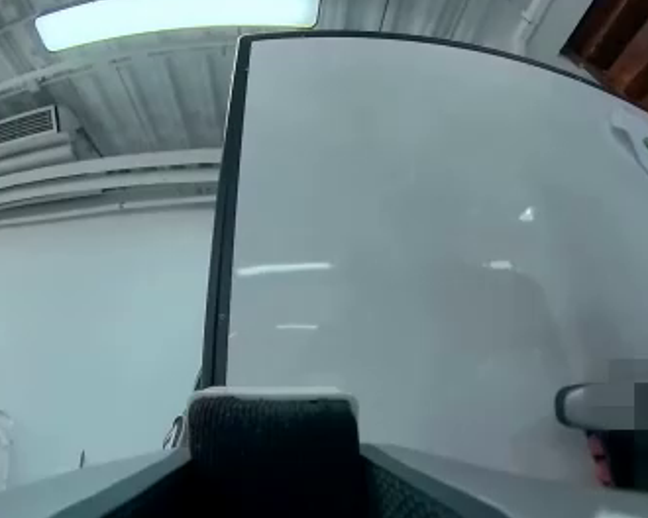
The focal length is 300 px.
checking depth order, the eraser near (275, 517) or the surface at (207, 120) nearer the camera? Should be the eraser near (275, 517).
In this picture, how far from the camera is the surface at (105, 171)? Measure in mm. That's 1612 mm.
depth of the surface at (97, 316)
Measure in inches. 58.3 in.
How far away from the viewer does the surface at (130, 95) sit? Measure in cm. It's 141.2 cm away.
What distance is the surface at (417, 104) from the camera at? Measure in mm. About 350 mm from the camera.
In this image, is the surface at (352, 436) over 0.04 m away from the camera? Yes.
